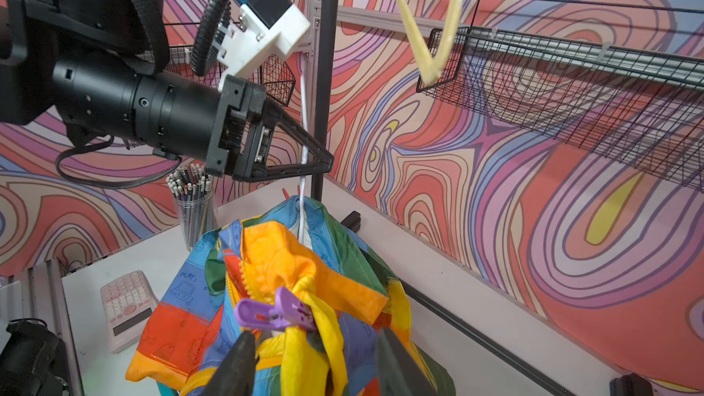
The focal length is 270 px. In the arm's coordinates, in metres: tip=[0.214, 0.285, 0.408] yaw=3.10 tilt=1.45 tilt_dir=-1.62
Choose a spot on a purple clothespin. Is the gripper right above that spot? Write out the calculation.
Purple clothespin: at (278, 320)
Where the gripper would land: (308, 390)
Offset right in the image ≈ -0.016 m
Offset up in the image ≈ 0.022 m
Image right, in the arm's axes = (cos(yaw), sin(yaw)) = (cos(3.10), sin(3.10)) = (-0.999, 0.042)
Image up, in the arm's axes = (-sin(yaw), cos(yaw)) = (-0.042, -0.999)
Move = offset right · image right + offset up · image up = -0.016 · (-0.999, 0.042) + 0.022 · (-0.042, -0.999) = (0.015, -0.023) m
Goal = tip + move = (0.214, 0.285) + (0.015, -0.023) = (0.229, 0.262) m
Length of the move = √(0.015² + (-0.023)²) = 0.027 m
Lined up (within 0.02 m)? 0.027 ≥ 0.02, so no
